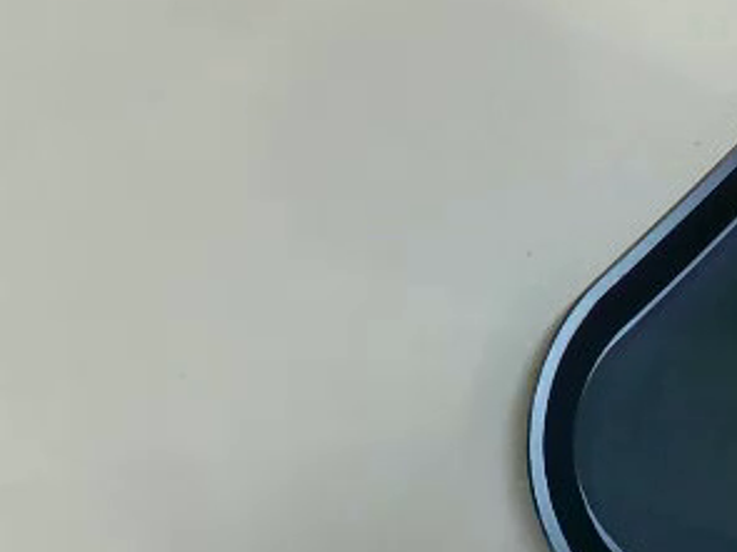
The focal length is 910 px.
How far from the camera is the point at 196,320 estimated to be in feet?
0.830

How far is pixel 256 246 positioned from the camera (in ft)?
0.845

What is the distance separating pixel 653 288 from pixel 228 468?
0.426ft

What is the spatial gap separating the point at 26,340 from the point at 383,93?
0.129 meters

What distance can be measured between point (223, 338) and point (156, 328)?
0.020 metres

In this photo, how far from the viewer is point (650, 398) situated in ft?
0.792

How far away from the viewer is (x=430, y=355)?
0.250 m

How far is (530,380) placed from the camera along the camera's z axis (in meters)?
0.247

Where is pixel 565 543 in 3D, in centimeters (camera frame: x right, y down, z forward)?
(5.4, 7.2, 23.4)

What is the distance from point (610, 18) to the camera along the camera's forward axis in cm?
27.2

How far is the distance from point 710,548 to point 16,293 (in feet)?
0.699

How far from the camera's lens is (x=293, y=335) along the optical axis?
25.1 cm

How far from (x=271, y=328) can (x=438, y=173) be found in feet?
0.216

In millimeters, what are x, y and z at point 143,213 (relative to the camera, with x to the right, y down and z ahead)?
(-66, -19, 260)

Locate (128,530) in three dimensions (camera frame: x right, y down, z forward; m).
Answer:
(-0.067, 0.071, 0.240)

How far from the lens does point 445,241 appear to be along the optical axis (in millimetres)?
257

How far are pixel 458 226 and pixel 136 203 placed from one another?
0.095m

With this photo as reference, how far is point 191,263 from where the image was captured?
0.257 metres
